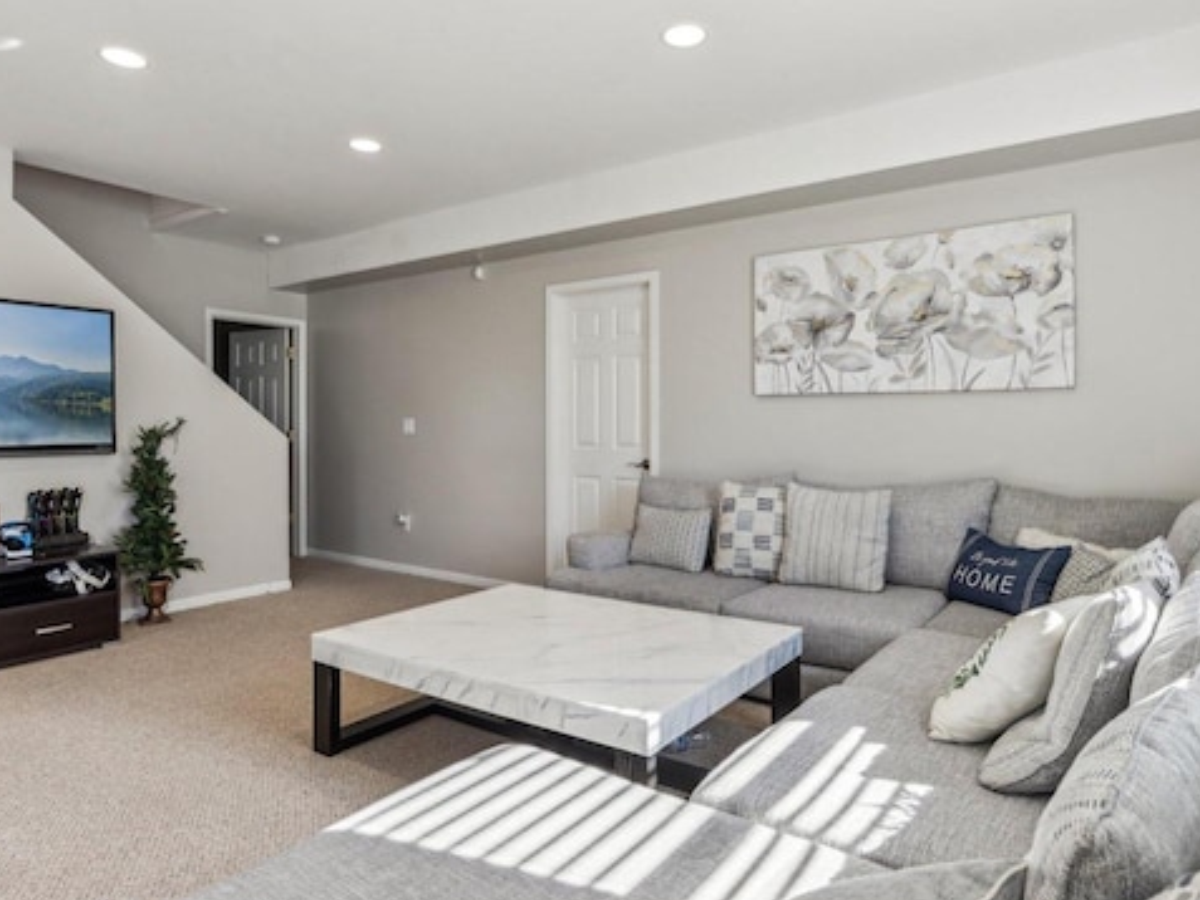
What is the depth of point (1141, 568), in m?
1.935
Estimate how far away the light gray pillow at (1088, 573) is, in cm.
274.8
